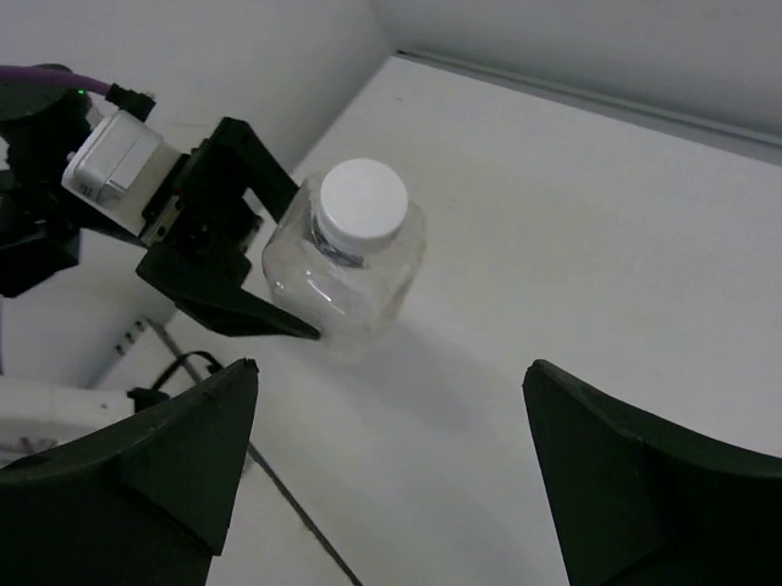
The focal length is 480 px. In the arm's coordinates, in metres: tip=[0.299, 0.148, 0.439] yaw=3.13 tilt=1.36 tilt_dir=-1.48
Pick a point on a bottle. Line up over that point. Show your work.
Bottle: at (348, 263)
Where the gripper would land: (568, 496)
Offset right in the image ≈ -0.044 m
Offset up in the image ≈ 0.075 m
Image right, in the arm's axes = (cos(yaw), sin(yaw)) = (cos(3.13), sin(3.13)) = (-1.000, 0.012)
Image up, in the arm's axes = (-sin(yaw), cos(yaw)) = (-0.012, -1.000)
Move = offset right · image right + offset up · image up = -0.044 · (-1.000, 0.012) + 0.075 · (-0.012, -1.000) = (0.043, -0.076) m
New position = tip + move = (0.299, 0.148) + (0.043, -0.076) = (0.342, 0.072) m
Distance to move = √(0.043² + (-0.076)²) = 0.087 m
Lined up before moving (within 0.02 m)? 0.087 ≥ 0.02, so no
